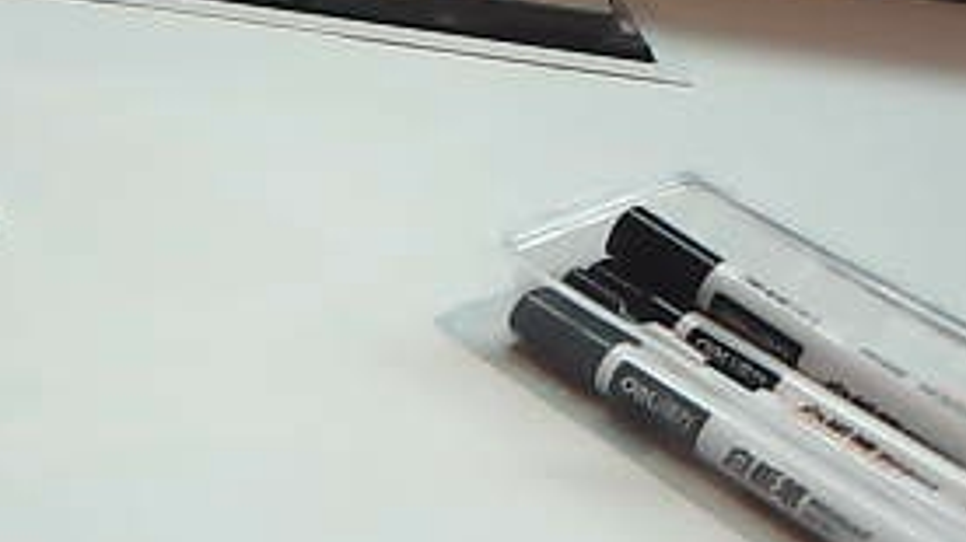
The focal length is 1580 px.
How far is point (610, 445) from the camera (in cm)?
40.3
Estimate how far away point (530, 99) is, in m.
0.592
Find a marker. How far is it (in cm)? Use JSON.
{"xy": [750, 445], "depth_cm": 38.4}
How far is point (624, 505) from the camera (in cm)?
38.1
